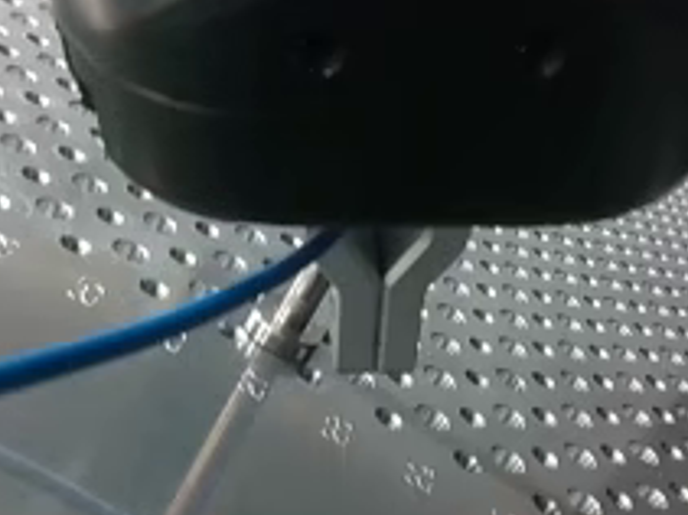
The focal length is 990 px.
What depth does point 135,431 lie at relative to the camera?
175mm

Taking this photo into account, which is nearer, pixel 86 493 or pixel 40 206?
pixel 86 493

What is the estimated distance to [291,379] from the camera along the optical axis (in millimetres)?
213

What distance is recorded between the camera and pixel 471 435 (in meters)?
0.230

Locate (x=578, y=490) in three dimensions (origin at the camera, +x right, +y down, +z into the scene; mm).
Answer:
(55, 55, 233)

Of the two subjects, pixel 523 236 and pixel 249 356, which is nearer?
pixel 249 356

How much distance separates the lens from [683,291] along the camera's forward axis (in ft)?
1.357

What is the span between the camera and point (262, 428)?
19.4cm

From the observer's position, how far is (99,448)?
16.6 centimetres

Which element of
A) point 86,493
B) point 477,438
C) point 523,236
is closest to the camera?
point 86,493

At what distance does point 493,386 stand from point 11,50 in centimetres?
17.0

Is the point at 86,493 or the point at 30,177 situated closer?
the point at 86,493

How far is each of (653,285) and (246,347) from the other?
0.770ft

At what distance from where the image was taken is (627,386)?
0.986 ft

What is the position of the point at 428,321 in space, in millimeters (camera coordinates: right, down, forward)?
(23, 17, 272)

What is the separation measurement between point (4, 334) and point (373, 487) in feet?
0.251

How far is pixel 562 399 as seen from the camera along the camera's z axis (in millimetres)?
272

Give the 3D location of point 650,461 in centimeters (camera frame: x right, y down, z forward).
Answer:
(8.2, 5.5, 26.9)

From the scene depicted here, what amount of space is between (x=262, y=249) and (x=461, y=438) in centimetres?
7.3

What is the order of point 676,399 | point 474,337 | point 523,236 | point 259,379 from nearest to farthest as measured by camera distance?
point 259,379, point 474,337, point 676,399, point 523,236

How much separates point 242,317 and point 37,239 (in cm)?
4.8

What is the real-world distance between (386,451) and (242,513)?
0.152ft

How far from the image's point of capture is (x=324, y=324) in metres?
0.236
